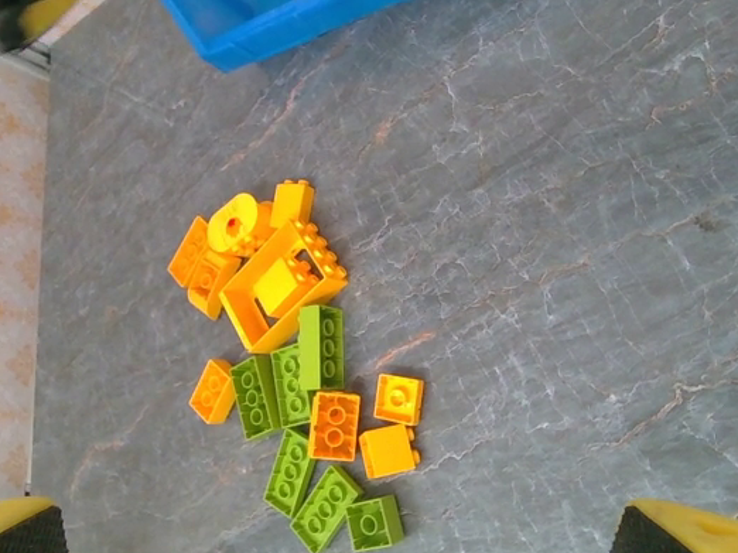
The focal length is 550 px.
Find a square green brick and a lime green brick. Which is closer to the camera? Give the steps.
Square green brick: at (253, 382), depth: about 46.1 cm
Lime green brick: at (376, 528), depth: about 37.9 cm
Compare the depths: 37.9 < 46.1
Closer: lime green brick
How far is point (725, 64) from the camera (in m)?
0.308
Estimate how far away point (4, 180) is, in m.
0.804
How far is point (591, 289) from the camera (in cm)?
33.5
